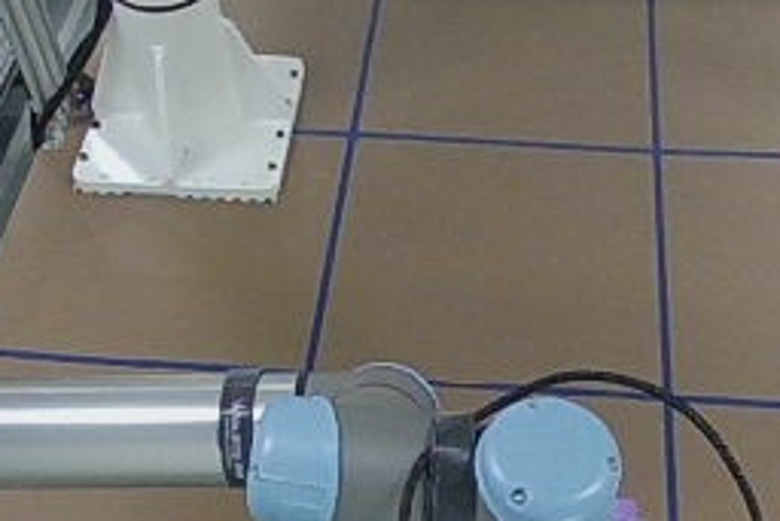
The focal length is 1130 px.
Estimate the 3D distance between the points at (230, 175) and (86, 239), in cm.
19.2
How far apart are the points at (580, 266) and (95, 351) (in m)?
0.570
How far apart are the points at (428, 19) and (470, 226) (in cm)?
42.0
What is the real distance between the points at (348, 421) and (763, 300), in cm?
84.6
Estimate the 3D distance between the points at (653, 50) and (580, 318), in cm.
50.6
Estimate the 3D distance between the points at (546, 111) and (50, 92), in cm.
63.8
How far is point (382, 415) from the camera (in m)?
0.604
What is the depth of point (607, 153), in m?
1.458
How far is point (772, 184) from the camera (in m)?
1.436
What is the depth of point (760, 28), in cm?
161.9
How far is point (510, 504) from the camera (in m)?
0.562
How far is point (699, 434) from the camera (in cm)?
120.9
